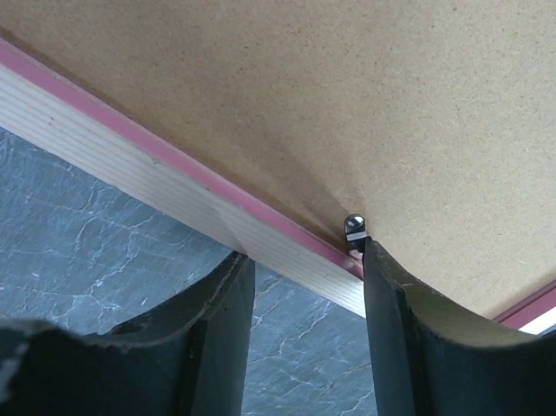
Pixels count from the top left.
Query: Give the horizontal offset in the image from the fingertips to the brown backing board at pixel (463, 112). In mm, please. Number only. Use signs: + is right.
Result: +49
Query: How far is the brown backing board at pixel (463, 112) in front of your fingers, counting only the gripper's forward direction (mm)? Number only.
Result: 19
